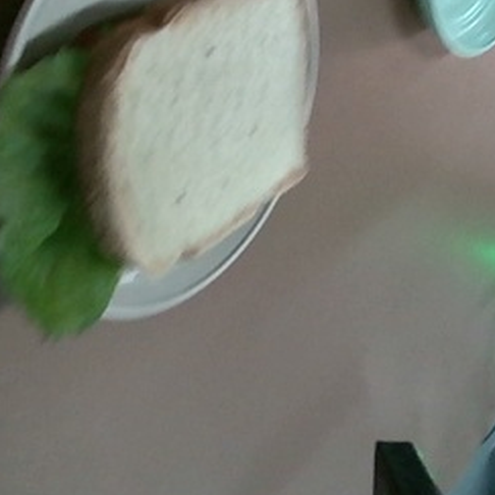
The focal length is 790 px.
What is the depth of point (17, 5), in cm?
30.9
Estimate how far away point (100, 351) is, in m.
0.400
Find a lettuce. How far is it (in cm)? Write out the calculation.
Location: (56, 267)
Edges: (23, 72), (64, 332)
Size in pixels = √((64 − 23)² + (332 − 72)²) = 263 px
Real size ≈ 10.0 cm
Depth = focal length × real size ÷ size in pixels = 790 × 10.0 ÷ 263 = 30.0 cm
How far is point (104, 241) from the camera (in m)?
0.303
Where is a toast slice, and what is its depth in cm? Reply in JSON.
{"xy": [192, 115], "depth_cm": 31.7}
